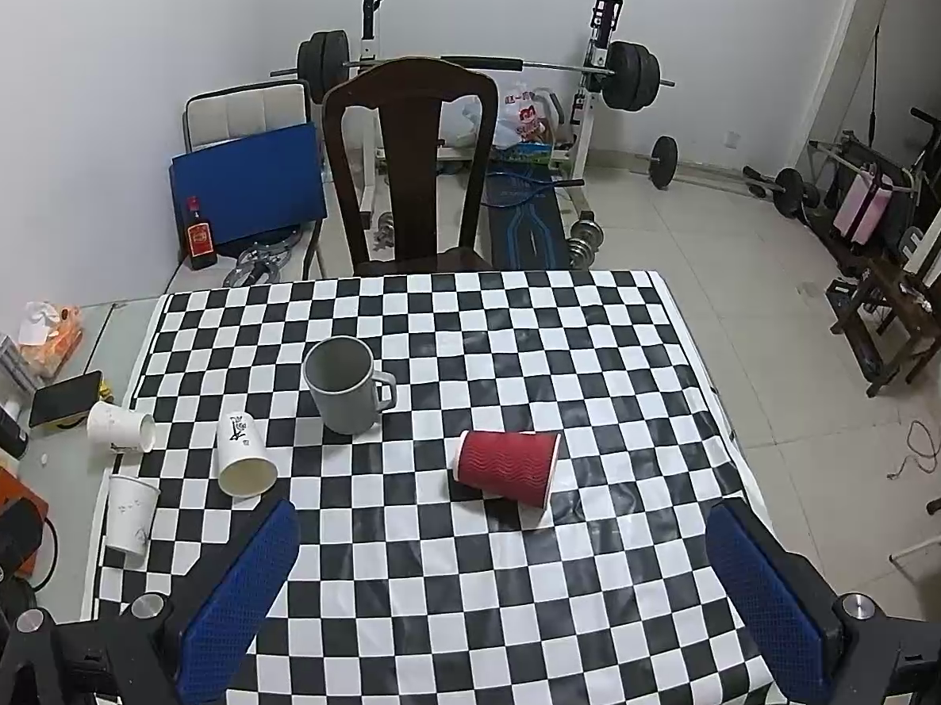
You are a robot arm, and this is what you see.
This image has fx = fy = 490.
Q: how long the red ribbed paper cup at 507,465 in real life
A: 4.3 in
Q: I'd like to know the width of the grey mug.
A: 4.9 in
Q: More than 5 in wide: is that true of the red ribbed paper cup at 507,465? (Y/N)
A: N
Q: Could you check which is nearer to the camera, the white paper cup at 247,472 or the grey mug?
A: The white paper cup
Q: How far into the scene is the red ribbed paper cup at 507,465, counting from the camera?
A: 20.7 in
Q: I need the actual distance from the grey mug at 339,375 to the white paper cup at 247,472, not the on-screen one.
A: 6.7 in
